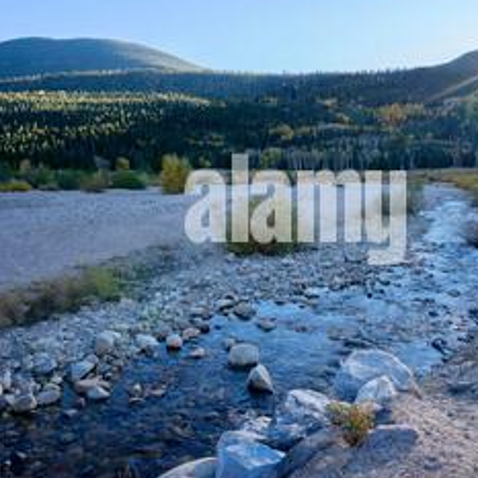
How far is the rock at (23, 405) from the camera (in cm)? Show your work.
Endpoints: (10, 405), (37, 403)
Actual span ~ 31.8 cm
Apparent span = sqrt((37 - 10)**2 + (405 - 403)**2) = 27 px
Focal length ~ 560 px
Depth = focal length * actual span / apparent span = 560 * 31.8 / 27 = 659.6 cm
